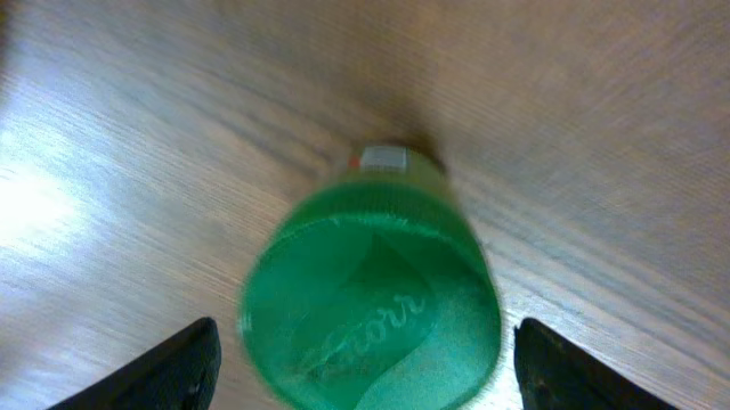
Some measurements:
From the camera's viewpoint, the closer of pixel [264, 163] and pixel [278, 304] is pixel [278, 304].
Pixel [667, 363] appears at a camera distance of 176 mm.
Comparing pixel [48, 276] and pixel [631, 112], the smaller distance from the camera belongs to pixel [631, 112].
